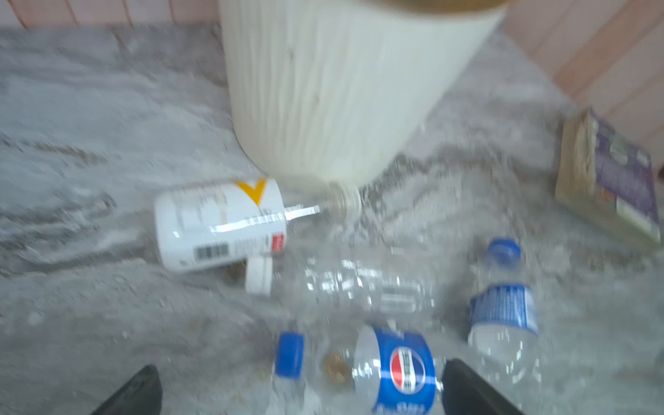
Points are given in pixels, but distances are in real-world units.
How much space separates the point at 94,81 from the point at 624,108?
0.873 metres

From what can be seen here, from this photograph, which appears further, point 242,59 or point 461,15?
point 242,59

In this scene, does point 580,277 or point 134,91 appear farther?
point 580,277

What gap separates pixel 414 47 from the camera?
0.631 feet

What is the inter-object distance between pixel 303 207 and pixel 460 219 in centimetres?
21.5

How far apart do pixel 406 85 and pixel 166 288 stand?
25.4 centimetres

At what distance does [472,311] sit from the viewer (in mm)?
292

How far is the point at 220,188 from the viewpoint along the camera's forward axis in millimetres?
231

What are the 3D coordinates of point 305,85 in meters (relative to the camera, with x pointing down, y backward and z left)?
(-0.085, -0.216, 0.021)

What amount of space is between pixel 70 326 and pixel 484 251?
0.419 m

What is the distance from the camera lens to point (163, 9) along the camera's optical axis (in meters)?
0.432

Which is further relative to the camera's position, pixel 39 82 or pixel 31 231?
pixel 39 82

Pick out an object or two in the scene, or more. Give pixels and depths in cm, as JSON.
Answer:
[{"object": "Pepsi bottle", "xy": [396, 367], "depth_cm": 20.8}]

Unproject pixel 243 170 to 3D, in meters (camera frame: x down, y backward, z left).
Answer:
(-0.040, -0.325, 0.105)

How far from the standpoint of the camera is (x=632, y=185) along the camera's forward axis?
18.00 inches

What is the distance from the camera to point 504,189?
423mm

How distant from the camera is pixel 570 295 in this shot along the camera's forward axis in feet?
1.186

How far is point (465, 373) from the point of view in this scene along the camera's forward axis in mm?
88
